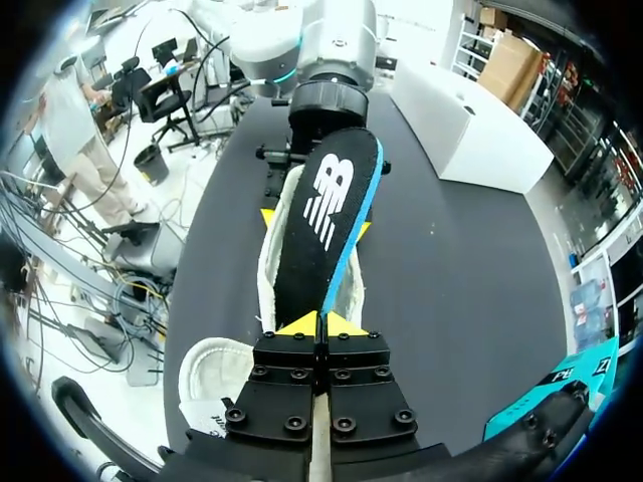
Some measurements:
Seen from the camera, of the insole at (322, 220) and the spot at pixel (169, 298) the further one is the spot at pixel (169, 298).
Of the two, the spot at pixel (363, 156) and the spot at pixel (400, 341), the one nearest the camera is the spot at pixel (363, 156).
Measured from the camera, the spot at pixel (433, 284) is 23.8 cm away.
